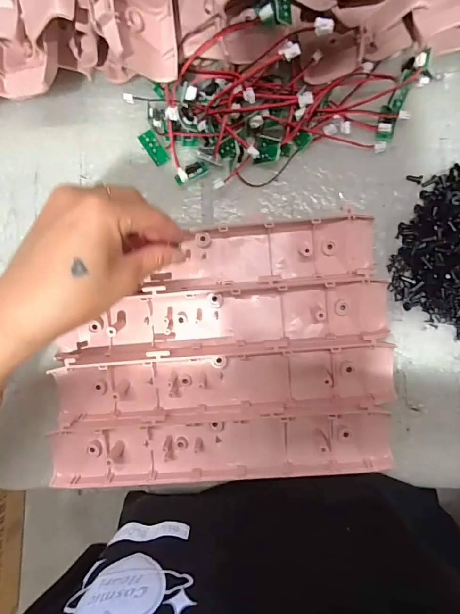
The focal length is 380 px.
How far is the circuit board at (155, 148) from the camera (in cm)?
32.4
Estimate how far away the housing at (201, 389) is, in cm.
30.5
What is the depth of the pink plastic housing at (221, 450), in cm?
30.6
